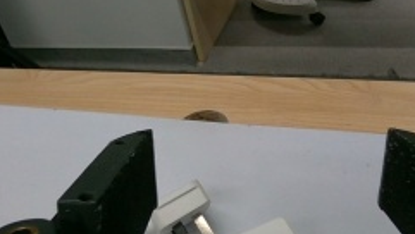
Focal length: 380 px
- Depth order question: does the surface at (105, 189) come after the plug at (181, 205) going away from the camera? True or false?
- False.
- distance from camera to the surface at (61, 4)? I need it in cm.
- That's 160.8 centimetres.
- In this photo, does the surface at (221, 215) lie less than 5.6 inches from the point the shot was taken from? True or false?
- False.
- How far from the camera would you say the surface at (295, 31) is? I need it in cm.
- Looks like 170.9 centimetres.
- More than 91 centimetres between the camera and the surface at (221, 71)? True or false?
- True.
